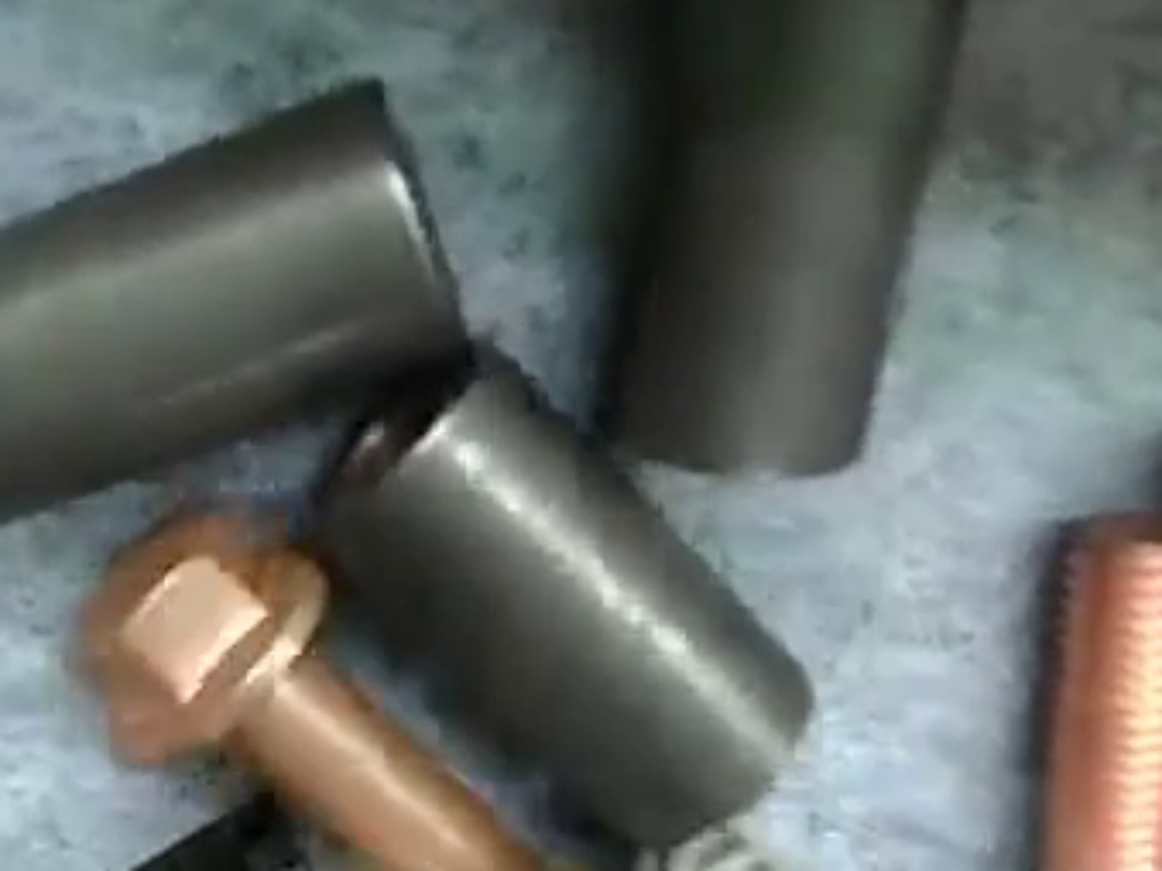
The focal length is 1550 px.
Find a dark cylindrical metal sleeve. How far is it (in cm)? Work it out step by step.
Position in the image: (234, 289)
Opposite edges: (110, 187), (215, 448)
Size in the image = sqrt((215 - 110)**2 + (448 - 187)**2) = 281 px
Real size ~ 1.8 cm
Distance from the camera = focal length * real size / size in the image = 1550 * 1.8 / 281 = 9.9 cm
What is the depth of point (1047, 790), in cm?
12.3
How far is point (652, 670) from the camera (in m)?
0.10
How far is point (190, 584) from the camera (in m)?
0.11
